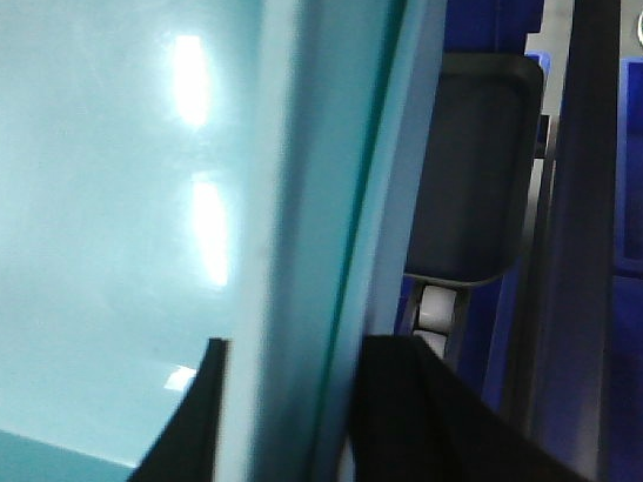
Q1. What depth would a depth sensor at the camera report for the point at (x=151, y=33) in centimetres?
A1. 17.6

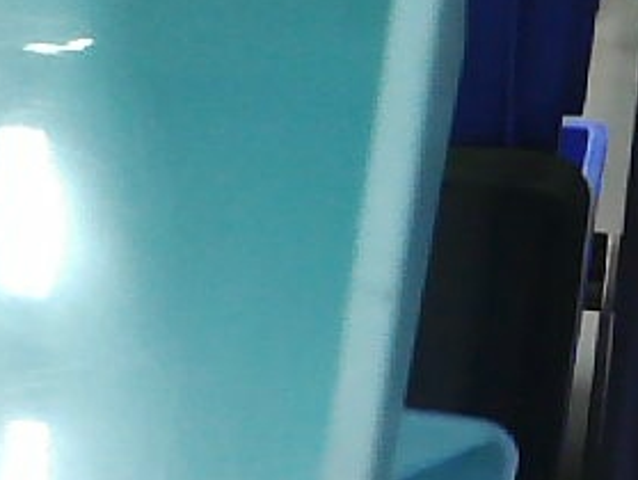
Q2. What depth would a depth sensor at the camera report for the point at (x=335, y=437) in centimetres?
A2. 10.6

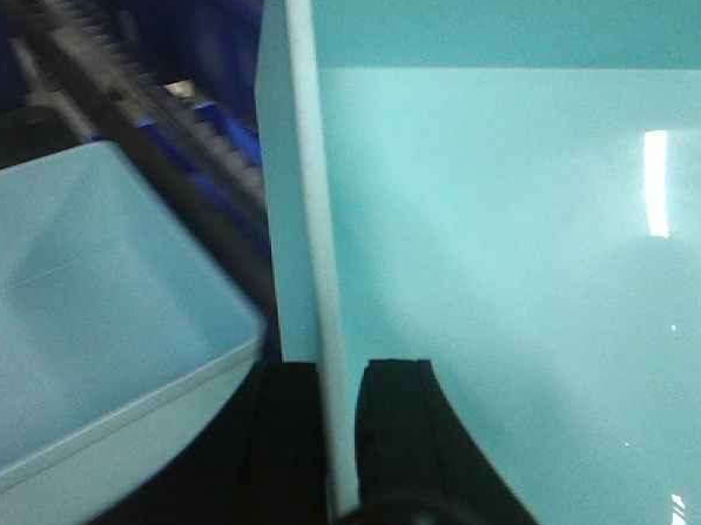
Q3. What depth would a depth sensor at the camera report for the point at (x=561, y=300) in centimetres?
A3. 21.8

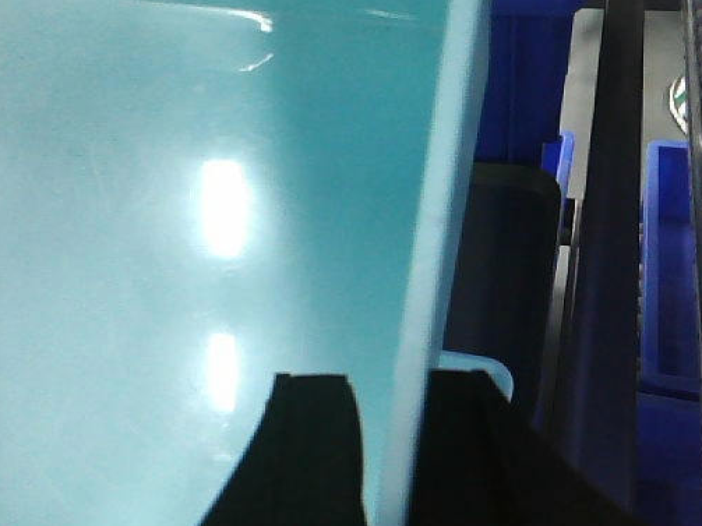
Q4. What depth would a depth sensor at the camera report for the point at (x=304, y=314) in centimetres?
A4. 21.5

